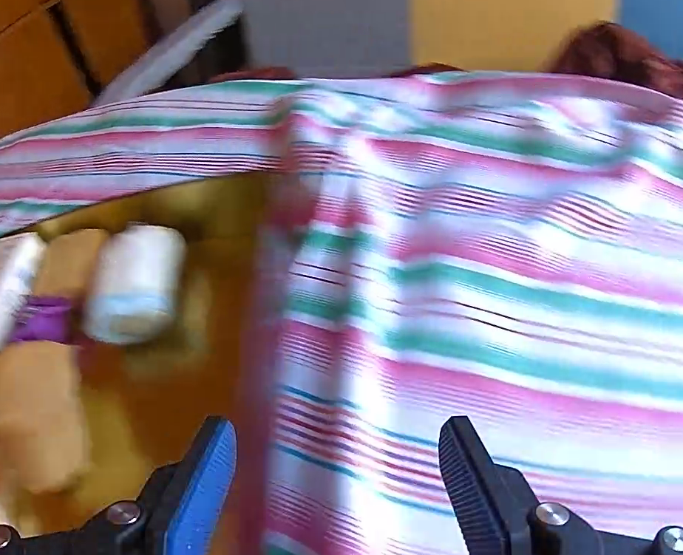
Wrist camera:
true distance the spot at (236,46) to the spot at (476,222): 34.8 in.
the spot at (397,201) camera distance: 12.5 in.
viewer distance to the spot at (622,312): 8.9 in.
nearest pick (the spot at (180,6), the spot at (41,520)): The spot at (41,520).
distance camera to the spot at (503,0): 26.5 in.
